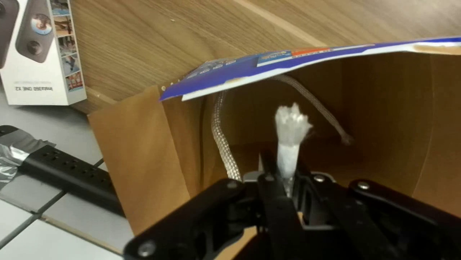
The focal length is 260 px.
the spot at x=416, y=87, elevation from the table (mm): 222
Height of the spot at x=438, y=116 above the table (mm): 252
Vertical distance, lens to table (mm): 493
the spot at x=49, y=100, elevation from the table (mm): 66
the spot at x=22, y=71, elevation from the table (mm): 67
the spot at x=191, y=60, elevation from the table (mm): 0
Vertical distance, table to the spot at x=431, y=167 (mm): 250
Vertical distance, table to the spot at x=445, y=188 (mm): 271
